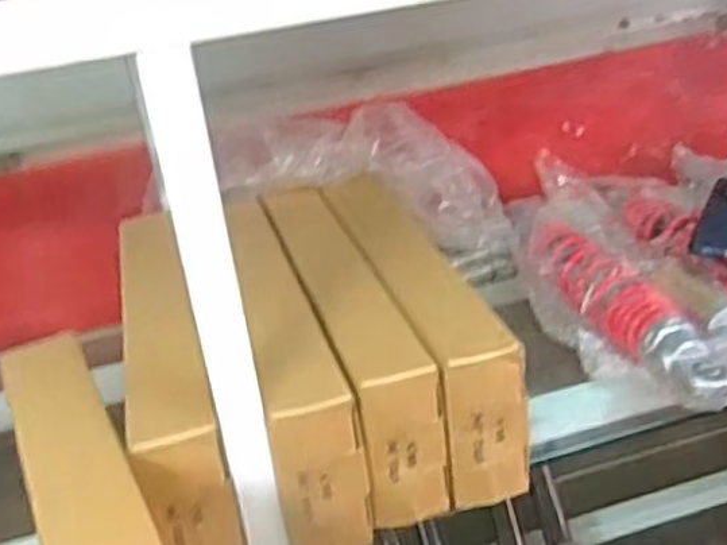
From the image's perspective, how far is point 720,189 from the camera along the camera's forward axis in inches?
32.23

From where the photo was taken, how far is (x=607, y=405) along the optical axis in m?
0.665

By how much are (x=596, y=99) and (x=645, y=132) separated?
7.5 centimetres

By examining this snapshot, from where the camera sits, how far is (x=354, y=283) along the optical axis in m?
0.636

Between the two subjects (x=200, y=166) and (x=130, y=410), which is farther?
(x=130, y=410)

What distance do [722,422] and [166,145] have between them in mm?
969

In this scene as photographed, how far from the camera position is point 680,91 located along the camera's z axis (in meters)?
1.069

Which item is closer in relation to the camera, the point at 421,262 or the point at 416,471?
the point at 416,471

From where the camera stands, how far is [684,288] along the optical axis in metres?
0.705

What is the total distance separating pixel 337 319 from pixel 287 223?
0.188 meters

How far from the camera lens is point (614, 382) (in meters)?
0.668

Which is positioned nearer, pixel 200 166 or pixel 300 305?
pixel 200 166

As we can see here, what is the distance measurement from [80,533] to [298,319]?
22.3 cm

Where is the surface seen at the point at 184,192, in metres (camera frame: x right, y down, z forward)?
(-0.091, -0.041, 0.433)

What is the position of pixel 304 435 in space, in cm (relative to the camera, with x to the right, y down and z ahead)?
(-3.5, 9.6, 50.6)

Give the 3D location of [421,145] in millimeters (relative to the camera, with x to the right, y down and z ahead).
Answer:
(57, -125, 836)

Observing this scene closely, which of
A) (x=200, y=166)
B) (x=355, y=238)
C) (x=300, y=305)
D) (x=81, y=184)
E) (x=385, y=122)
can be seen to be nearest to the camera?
(x=200, y=166)

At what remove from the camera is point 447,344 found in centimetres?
54.0

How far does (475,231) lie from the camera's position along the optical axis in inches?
33.63

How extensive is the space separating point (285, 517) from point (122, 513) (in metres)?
0.129

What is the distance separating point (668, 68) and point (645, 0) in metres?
0.150

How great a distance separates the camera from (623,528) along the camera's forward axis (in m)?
1.098

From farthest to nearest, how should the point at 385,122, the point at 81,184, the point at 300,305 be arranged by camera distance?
1. the point at 81,184
2. the point at 385,122
3. the point at 300,305
